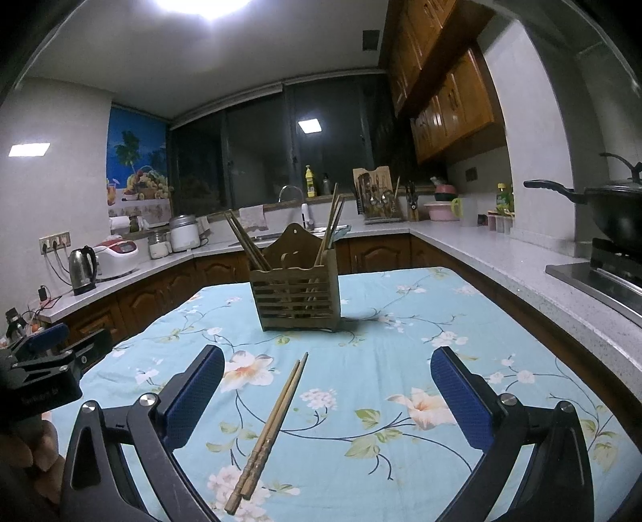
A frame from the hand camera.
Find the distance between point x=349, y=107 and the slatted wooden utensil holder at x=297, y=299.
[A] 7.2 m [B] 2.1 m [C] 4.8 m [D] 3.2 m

[B]

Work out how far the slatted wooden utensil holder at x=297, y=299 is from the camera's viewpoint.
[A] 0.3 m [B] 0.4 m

[B]

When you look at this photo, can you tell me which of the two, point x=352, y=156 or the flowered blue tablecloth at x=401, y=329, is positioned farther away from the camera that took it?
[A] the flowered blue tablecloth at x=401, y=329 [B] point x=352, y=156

[B]

